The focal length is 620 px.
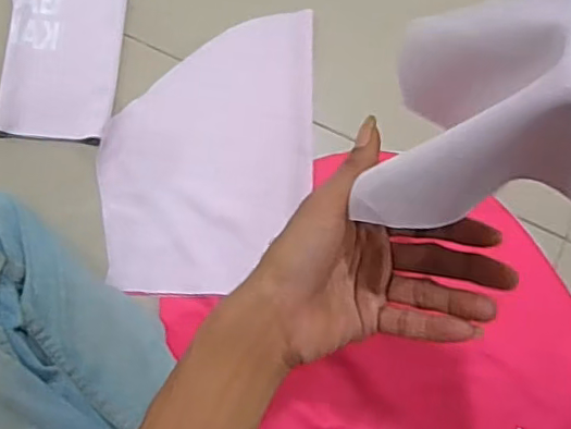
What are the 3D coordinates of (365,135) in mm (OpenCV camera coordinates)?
(46, -48, 375)

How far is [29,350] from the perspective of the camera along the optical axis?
42.9cm

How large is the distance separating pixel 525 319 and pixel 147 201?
34.8cm

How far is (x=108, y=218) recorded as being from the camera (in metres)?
0.544

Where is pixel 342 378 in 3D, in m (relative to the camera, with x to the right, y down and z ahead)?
(0.044, 0.136, 0.544)

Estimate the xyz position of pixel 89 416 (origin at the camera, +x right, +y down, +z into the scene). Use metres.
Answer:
(-0.141, 0.143, 0.439)

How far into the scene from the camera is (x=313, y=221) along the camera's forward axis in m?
0.348

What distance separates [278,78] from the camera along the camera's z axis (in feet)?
1.912

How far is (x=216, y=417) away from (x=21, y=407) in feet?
0.557

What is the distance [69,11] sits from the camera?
22.66 inches

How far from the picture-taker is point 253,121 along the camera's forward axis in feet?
1.882

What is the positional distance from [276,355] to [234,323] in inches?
1.14

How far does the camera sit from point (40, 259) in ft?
1.478

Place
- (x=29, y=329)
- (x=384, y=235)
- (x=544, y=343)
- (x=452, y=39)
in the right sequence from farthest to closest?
(x=544, y=343) > (x=29, y=329) > (x=384, y=235) > (x=452, y=39)

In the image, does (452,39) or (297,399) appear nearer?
(452,39)

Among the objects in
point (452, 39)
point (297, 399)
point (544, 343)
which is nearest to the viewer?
point (452, 39)

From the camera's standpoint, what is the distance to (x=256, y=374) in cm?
34.4

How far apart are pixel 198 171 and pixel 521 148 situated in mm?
349

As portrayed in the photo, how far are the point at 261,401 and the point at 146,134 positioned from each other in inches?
11.56

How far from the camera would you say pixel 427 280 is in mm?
369

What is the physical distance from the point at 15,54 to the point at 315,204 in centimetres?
36.8

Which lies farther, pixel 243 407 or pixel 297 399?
pixel 297 399

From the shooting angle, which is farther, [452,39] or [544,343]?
[544,343]
